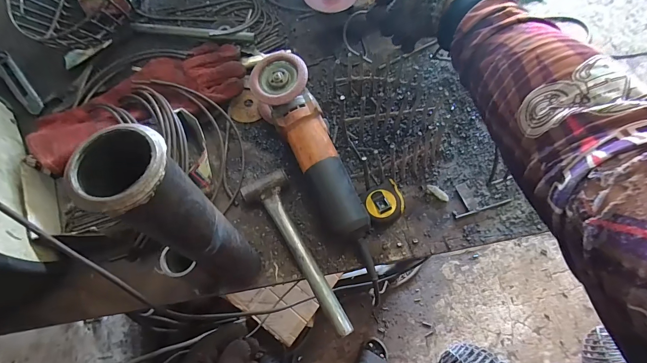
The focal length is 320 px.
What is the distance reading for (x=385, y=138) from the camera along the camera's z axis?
1.690 ft

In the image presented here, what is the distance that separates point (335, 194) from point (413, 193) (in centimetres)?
12.8

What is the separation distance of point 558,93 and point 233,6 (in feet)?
1.981

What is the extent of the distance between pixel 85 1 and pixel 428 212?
2.216 feet

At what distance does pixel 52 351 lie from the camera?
28.00 inches

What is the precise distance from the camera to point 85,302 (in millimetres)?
436

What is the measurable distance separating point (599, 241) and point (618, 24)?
2.188m

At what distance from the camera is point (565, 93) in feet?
0.792

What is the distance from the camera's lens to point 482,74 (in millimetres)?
308

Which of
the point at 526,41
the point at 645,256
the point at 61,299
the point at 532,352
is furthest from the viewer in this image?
the point at 532,352

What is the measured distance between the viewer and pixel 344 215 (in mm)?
424

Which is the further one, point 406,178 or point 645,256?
point 406,178

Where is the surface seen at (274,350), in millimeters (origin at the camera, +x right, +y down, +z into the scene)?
(-180, 625, 1174)

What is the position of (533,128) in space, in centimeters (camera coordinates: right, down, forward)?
(16.6, -4.2, 25.6)

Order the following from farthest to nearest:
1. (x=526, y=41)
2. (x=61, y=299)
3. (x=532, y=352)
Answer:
(x=532, y=352)
(x=61, y=299)
(x=526, y=41)

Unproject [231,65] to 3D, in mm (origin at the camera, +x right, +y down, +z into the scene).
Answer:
(-155, -195, 544)

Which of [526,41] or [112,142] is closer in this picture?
[112,142]

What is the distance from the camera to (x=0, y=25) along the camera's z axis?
1.840ft

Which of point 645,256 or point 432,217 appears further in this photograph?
point 432,217

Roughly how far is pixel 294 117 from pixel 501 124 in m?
0.267

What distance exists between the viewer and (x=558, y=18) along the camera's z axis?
1.768 m

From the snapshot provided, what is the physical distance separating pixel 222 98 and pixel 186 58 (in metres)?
0.106

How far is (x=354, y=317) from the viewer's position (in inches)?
47.81
